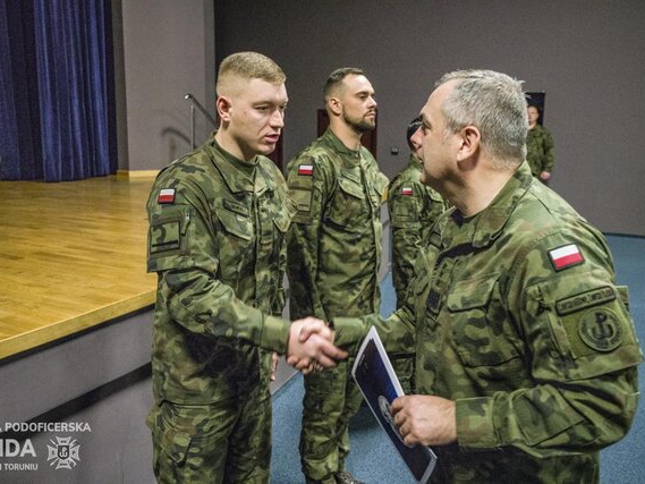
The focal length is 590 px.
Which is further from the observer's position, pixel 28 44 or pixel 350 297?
pixel 28 44

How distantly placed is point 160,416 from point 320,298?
0.94 meters

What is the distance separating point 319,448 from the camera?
2.25 m

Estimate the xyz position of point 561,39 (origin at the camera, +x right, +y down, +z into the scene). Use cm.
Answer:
(293, -249, 730)

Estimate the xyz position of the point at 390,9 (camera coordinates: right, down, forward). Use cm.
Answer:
(93, -320, 816)

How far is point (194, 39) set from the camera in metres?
6.83

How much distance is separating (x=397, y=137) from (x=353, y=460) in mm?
6377

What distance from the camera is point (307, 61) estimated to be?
879 centimetres

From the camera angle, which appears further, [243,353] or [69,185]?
[69,185]

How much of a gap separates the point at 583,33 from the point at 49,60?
6.09 metres

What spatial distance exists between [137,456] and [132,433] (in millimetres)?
99

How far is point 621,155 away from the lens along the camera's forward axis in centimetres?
732

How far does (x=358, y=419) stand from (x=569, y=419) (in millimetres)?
2143

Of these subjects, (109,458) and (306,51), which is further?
(306,51)

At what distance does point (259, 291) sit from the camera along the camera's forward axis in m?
1.65

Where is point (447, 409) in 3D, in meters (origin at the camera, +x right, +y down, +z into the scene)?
(0.22, 0.30, 1.06)

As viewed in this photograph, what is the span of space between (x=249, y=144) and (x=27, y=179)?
534 cm

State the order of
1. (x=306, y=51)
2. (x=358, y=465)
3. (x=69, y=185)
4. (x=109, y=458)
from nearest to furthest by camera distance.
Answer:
1. (x=109, y=458)
2. (x=358, y=465)
3. (x=69, y=185)
4. (x=306, y=51)

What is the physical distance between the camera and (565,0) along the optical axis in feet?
23.7

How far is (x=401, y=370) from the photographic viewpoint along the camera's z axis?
288 cm

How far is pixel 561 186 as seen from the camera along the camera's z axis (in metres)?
7.68

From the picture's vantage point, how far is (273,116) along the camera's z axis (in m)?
1.63

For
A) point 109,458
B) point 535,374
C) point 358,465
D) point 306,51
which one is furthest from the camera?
point 306,51
